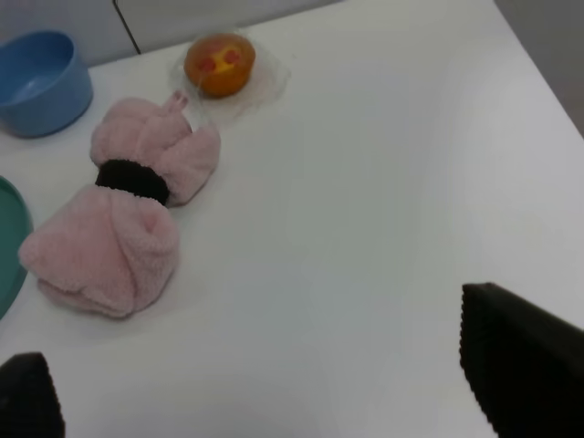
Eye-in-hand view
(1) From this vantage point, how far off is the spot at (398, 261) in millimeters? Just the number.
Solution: 403
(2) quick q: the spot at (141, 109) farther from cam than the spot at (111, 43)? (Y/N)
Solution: N
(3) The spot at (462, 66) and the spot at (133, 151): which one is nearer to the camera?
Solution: spot at (133, 151)
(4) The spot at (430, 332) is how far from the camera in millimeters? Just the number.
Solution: 365
